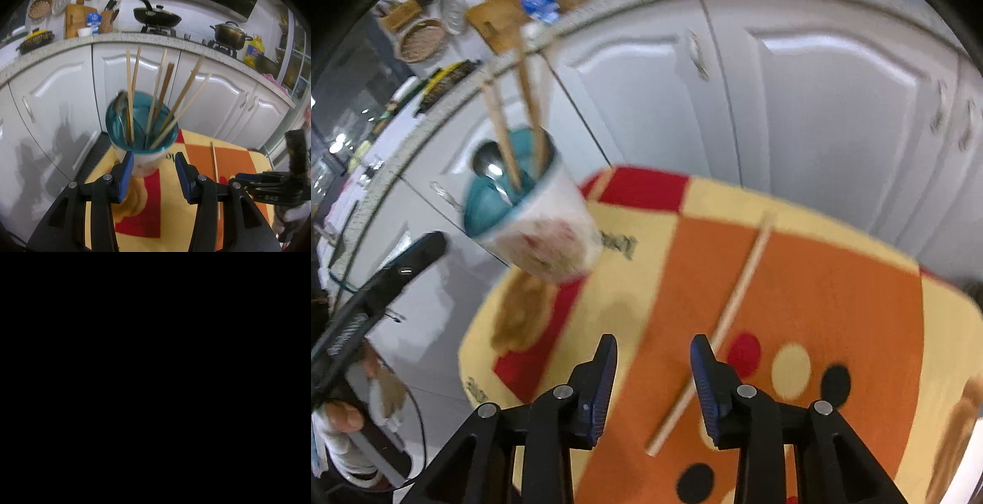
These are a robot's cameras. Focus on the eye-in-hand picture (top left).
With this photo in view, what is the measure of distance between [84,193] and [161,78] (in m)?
0.56

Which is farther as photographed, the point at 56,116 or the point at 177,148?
the point at 56,116

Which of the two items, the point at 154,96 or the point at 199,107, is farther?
the point at 199,107

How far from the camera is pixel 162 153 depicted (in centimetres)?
17.4

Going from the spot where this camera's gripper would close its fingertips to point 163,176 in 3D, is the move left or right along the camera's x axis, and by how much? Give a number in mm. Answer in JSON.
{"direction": "right", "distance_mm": 22}

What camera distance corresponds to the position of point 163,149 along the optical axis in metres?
0.17

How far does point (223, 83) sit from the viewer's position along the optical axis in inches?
19.25

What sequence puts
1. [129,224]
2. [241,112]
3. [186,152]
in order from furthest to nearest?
[241,112] → [186,152] → [129,224]

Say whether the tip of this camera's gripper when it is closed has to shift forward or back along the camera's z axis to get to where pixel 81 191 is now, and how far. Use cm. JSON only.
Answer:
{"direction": "back", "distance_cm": 6.6}

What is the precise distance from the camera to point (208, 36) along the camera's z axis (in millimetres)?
724

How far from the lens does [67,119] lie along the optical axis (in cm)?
46.4

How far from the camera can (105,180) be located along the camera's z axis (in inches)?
2.88

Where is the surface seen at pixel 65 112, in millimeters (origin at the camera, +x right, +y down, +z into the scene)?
(-408, -64, 440)

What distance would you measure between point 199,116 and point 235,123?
25.7cm

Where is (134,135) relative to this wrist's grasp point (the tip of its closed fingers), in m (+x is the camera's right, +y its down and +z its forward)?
(-0.038, -0.018, 0.102)

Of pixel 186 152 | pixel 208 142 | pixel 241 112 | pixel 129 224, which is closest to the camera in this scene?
pixel 129 224

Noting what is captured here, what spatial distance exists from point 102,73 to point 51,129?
15.56 inches

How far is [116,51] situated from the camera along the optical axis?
472mm

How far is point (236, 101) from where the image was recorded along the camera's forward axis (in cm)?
53.0

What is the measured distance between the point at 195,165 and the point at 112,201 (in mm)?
260

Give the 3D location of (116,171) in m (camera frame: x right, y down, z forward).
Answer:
(-0.030, 0.036, 0.089)

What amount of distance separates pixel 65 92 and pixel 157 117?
0.45 meters

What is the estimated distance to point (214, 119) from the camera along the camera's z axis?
0.64m

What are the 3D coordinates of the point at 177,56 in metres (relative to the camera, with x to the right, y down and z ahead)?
(0.102, -0.312, 0.455)

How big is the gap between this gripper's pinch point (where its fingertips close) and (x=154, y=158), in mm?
46

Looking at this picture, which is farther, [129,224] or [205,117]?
[205,117]

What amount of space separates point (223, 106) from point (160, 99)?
1.698 feet
